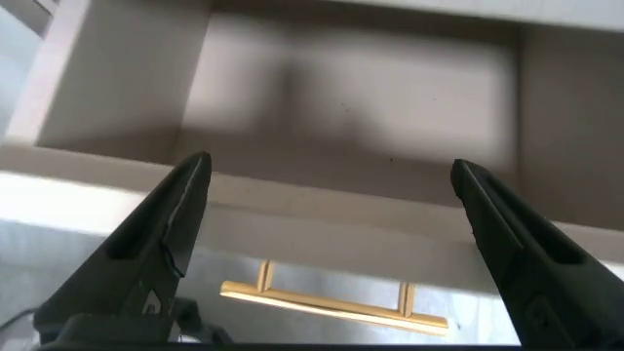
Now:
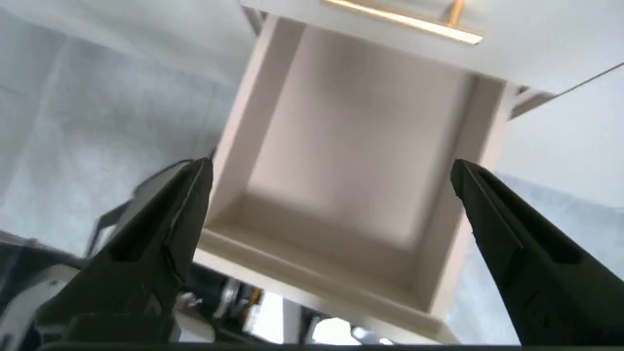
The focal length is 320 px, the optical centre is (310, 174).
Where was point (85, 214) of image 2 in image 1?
out of view
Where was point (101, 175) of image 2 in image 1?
out of view
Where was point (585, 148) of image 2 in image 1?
out of view
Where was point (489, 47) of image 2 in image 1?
out of view
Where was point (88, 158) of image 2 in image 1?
out of view
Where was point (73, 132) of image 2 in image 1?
out of view
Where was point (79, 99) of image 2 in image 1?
out of view
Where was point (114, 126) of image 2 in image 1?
out of view
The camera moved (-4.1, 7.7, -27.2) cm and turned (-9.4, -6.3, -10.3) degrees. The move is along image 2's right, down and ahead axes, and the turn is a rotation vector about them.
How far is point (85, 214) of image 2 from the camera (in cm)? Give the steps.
In image 1: out of view, so can't triangulate
Depth by eye ≈ 98.5 cm
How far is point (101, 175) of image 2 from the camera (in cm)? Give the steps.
In image 1: out of view, so can't triangulate
Depth by eye ≈ 98.3 cm
